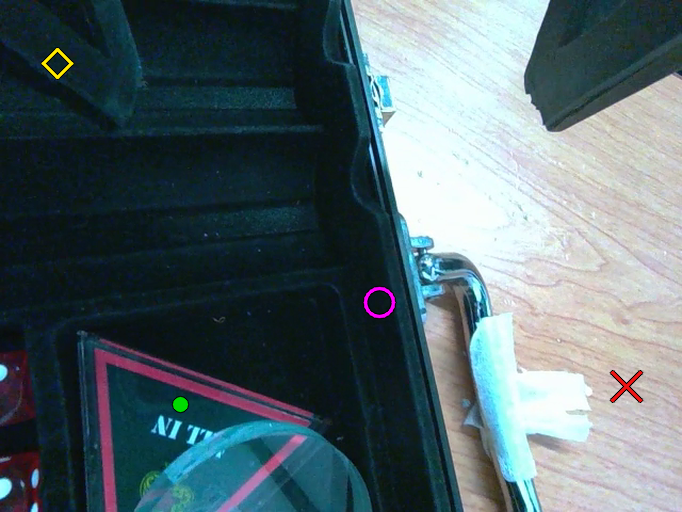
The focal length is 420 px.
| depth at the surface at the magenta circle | 10.8 cm |
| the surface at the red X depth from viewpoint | 17.0 cm |
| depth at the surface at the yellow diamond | 6.6 cm |
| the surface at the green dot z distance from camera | 10.9 cm |
